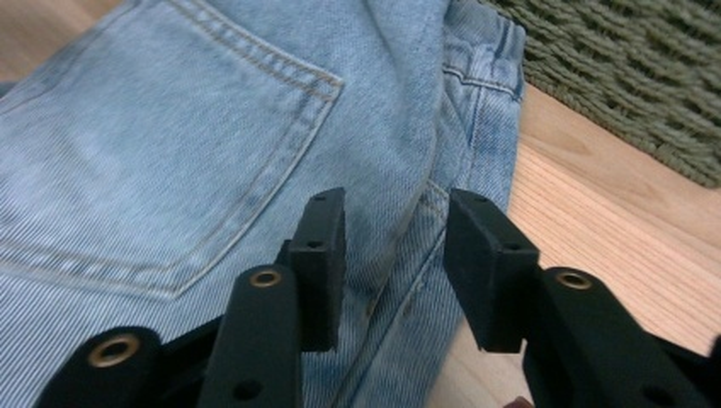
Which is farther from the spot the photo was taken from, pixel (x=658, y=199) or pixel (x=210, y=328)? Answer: Pixel (x=658, y=199)
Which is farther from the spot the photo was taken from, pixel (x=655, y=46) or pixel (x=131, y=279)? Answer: Pixel (x=655, y=46)
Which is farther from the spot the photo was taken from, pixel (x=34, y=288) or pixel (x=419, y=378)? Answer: Pixel (x=419, y=378)
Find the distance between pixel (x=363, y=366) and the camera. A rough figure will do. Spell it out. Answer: Ten centimetres
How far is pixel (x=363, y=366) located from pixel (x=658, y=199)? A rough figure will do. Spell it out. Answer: Sixteen centimetres
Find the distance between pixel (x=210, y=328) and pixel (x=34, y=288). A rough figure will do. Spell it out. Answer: Seven centimetres
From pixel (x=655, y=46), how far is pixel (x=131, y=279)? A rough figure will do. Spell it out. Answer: Twenty-one centimetres
